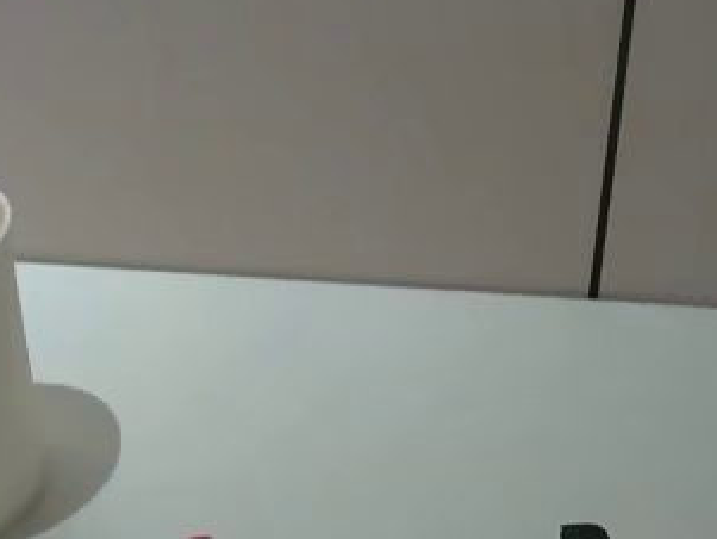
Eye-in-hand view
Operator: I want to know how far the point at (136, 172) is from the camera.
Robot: approximately 44.8 cm
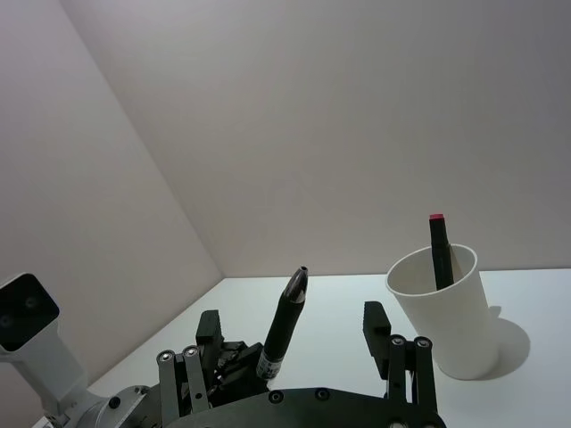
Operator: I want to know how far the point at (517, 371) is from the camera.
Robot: approximately 32.5 cm
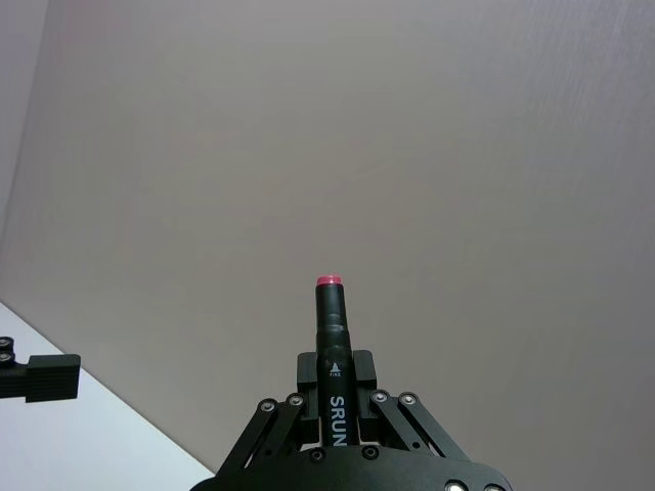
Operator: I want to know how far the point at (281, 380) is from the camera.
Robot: approximately 35.3 cm
